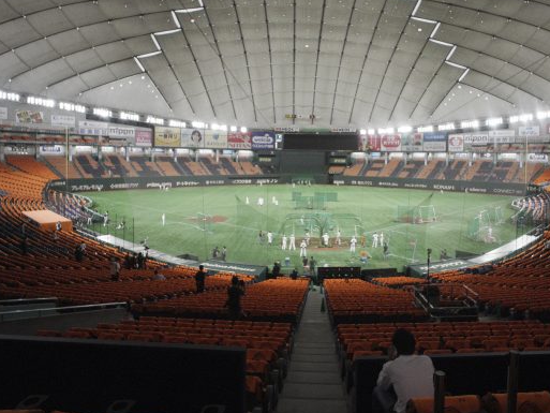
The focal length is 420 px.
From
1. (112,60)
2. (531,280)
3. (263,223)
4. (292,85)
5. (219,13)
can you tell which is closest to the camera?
(531,280)

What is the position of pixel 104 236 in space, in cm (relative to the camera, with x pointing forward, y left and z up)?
(2876, 1082, -177)

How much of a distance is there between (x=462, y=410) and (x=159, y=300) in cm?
966

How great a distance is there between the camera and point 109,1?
36.2 metres

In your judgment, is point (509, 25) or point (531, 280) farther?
point (509, 25)

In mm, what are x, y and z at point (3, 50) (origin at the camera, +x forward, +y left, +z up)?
(41628, 25533, 15061)

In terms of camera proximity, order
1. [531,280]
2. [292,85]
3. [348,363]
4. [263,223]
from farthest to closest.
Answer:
[292,85]
[263,223]
[531,280]
[348,363]

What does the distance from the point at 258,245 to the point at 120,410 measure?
80.0 feet

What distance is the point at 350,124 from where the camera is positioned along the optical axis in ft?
222

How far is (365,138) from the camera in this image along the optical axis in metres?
56.9

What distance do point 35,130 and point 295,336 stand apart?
173 feet

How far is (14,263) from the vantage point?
15.7m

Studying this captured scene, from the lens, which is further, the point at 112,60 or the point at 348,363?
the point at 112,60

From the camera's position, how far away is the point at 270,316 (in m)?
9.55

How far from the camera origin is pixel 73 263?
17444mm

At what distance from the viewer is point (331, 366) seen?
7437 millimetres

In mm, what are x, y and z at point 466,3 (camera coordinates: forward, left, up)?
(33730, -17087, 18004)

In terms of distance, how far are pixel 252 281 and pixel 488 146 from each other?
162 feet

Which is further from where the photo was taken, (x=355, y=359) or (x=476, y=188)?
(x=476, y=188)

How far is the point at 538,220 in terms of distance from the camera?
29112 millimetres

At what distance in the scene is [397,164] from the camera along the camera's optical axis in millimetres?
71438

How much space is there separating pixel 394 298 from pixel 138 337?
27.2 feet

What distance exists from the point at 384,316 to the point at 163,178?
5502cm
